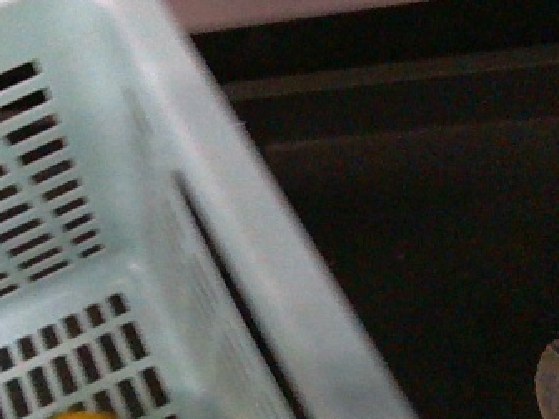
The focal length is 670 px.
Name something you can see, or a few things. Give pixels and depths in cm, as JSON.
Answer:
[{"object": "basket", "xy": [225, 238], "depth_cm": 17.3}]

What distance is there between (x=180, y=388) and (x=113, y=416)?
0.04 metres

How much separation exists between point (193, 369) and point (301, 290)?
0.18m

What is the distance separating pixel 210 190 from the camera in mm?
178

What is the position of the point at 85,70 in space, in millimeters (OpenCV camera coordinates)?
(-72, -52, 242)

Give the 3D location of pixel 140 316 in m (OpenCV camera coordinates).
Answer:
(-0.074, 0.057, 0.345)

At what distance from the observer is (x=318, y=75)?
0.65 metres

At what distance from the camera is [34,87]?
238mm

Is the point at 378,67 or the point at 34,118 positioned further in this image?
the point at 378,67

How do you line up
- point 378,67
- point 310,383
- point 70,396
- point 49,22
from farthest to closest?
point 378,67
point 70,396
point 49,22
point 310,383

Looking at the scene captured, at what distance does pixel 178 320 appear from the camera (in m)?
0.33

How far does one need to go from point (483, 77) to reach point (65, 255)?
433 mm

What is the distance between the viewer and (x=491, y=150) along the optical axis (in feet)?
2.10

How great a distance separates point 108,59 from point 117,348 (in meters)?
0.17

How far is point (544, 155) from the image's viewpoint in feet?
2.05

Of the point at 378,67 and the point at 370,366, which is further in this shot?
the point at 378,67

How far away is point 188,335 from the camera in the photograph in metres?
0.32

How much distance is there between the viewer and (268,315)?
16.1 centimetres
